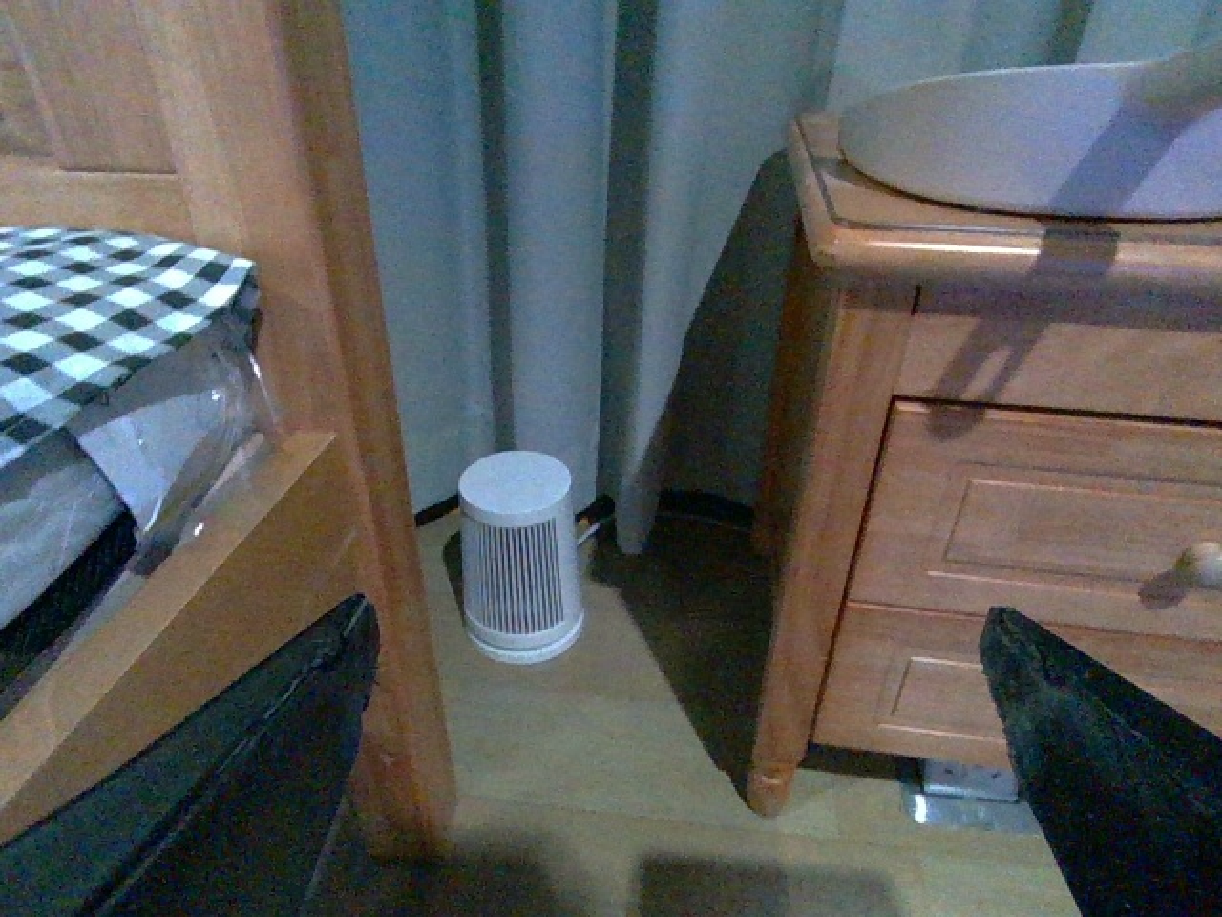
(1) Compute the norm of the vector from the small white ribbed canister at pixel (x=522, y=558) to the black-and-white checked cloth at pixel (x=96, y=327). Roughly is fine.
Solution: around 52 centimeters
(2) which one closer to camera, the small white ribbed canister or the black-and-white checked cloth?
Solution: the black-and-white checked cloth
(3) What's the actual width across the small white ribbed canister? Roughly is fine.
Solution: around 12 centimeters
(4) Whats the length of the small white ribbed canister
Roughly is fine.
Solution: around 23 centimeters
